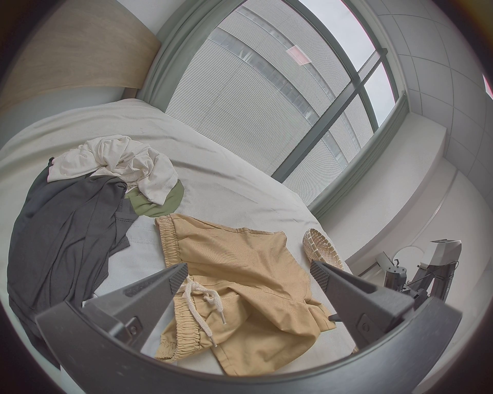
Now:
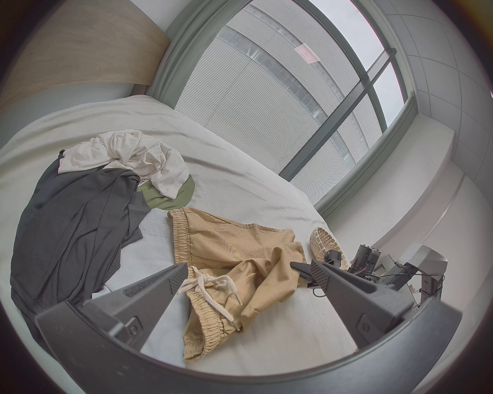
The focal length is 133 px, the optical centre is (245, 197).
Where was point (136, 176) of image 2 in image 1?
[124, 183]
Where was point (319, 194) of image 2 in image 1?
[312, 195]
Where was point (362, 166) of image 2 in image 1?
[354, 166]
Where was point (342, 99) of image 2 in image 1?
[333, 100]
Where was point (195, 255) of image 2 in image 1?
[183, 262]
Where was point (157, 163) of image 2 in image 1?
[144, 169]
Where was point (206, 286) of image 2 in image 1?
[193, 294]
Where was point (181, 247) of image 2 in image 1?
[171, 254]
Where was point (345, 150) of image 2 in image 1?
[337, 150]
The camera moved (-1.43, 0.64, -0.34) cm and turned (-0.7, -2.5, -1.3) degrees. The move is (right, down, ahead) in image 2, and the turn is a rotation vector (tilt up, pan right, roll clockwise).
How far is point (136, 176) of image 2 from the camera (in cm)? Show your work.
Match in image 1: (124, 183)
Lens distortion: too large to triangulate
Estimated depth ≈ 23.0 cm
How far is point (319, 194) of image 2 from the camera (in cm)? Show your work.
Match in image 1: (312, 195)
Lens distortion: too large to triangulate
Estimated depth ≈ 174.1 cm
